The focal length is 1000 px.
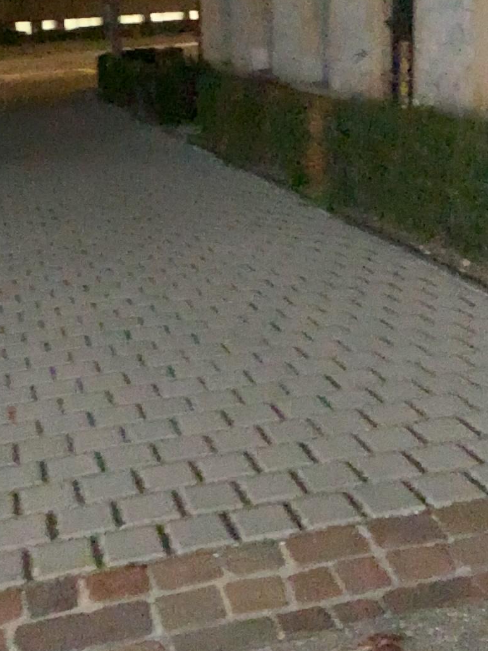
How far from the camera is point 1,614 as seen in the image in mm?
2699

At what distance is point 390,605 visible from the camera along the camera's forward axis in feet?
8.81

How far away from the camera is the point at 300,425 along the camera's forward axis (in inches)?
146

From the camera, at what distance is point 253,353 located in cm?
446

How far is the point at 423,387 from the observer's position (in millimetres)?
3970

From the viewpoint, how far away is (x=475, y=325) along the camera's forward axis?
4652 mm

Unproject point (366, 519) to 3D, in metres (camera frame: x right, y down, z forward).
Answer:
(0.36, 0.57, 3.06)

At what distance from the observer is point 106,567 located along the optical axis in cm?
288

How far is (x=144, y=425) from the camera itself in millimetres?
3791

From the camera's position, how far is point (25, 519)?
3132mm
